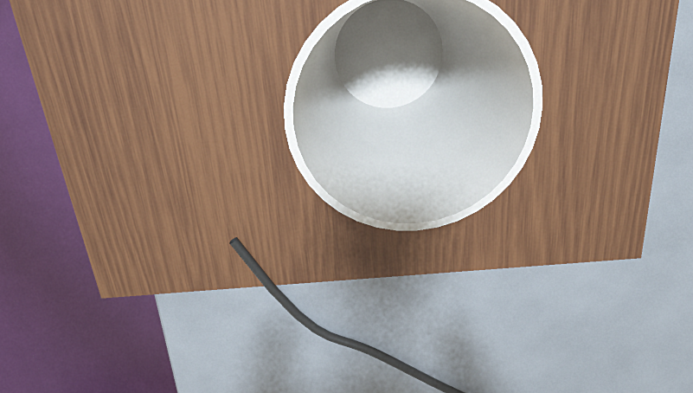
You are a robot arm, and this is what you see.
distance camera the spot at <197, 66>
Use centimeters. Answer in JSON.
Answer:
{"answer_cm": 29.8}
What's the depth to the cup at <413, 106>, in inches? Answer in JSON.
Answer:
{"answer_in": 11.7}
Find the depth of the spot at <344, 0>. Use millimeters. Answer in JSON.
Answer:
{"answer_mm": 285}
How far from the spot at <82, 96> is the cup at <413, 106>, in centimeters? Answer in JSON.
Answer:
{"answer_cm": 17.5}
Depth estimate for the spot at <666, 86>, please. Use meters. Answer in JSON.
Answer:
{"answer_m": 0.305}
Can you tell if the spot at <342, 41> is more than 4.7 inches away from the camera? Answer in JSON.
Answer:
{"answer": true}
